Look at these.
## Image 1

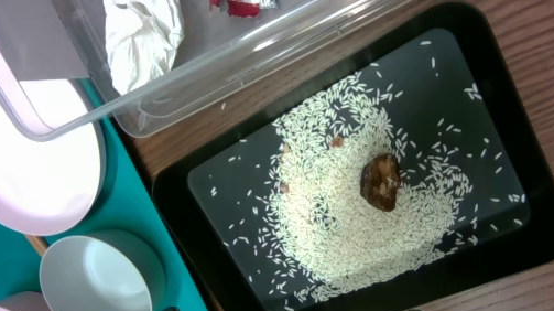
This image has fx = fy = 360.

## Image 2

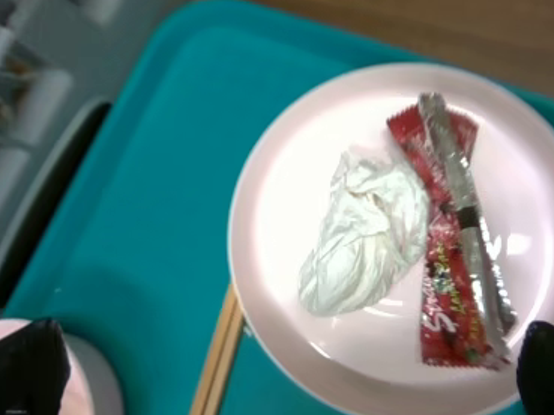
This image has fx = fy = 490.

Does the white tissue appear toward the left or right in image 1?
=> left
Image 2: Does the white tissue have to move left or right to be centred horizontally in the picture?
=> left
